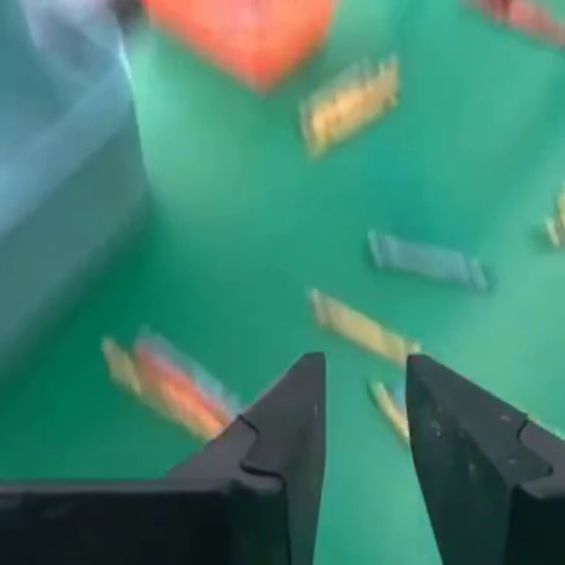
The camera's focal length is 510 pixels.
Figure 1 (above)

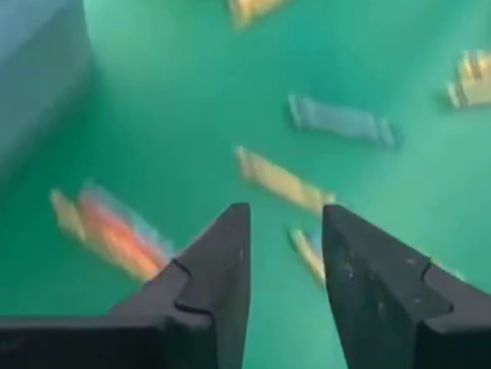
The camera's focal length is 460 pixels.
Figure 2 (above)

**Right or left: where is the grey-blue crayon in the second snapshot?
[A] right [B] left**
[A]

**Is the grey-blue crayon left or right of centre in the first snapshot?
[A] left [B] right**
[B]

